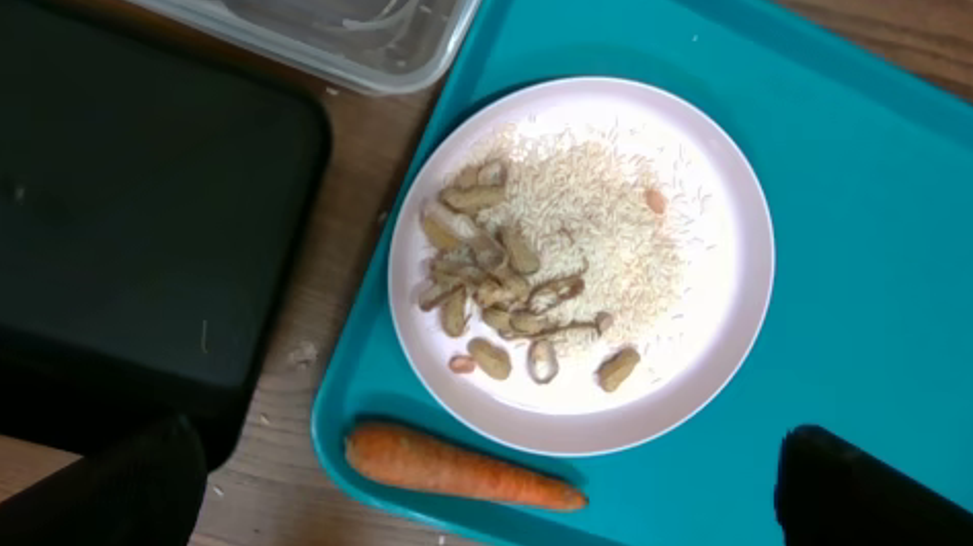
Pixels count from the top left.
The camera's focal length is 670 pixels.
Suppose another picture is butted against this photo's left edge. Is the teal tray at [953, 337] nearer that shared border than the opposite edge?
no
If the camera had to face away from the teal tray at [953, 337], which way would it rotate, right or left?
left
